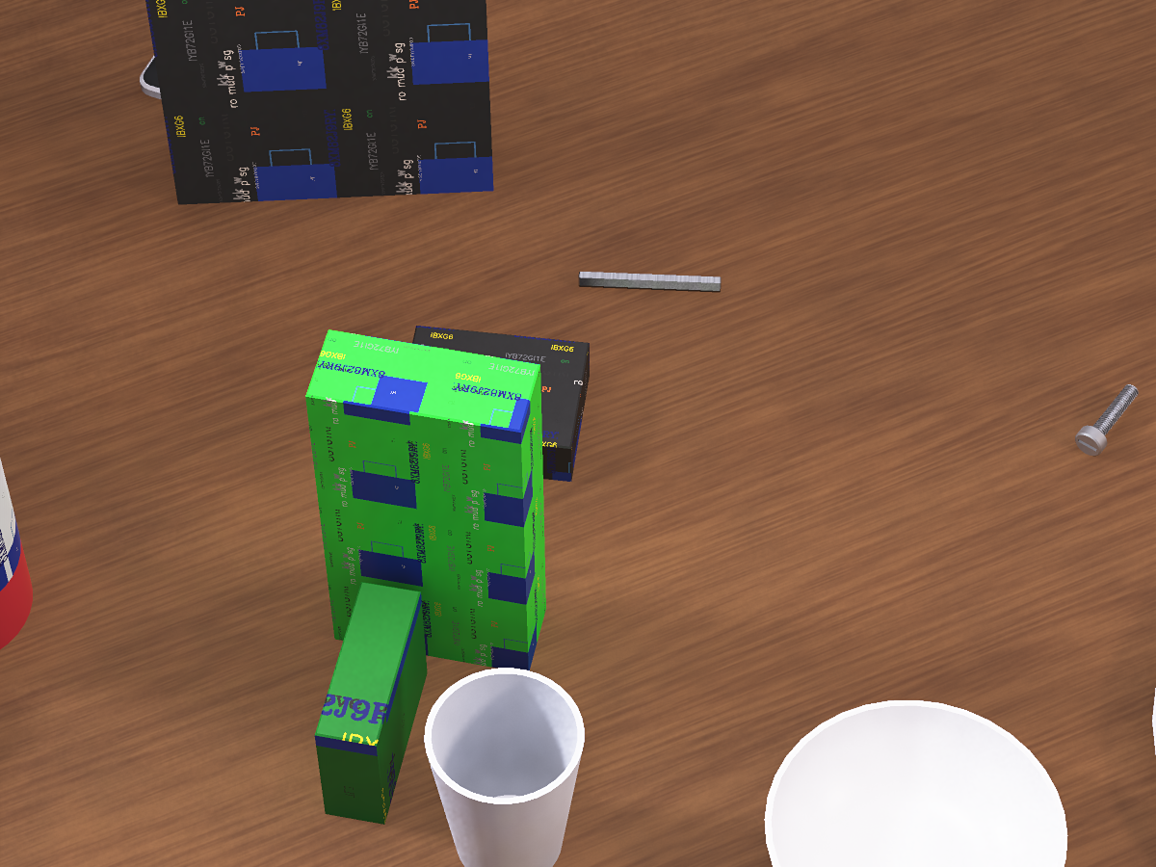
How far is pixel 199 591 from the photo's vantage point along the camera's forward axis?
1.506m

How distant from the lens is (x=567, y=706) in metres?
1.359

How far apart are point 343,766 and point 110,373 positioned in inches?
11.83

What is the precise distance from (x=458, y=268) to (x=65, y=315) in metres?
0.206

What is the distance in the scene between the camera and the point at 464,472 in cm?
135.8

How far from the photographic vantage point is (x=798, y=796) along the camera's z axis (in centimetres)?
140.7

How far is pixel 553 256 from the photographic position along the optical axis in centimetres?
163.6

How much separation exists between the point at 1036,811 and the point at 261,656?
0.373 meters

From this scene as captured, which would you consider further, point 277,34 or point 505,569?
point 277,34

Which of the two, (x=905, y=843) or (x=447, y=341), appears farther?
(x=447, y=341)

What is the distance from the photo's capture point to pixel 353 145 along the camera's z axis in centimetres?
163.0

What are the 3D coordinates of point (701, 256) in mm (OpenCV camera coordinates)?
(65, -93, 1636)

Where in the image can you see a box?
(372, 703)

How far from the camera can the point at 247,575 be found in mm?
1511

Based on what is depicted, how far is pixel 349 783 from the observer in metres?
1.401

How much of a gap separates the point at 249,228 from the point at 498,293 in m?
0.141

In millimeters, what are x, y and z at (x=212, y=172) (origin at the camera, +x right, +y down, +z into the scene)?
(-194, -138, 1641)
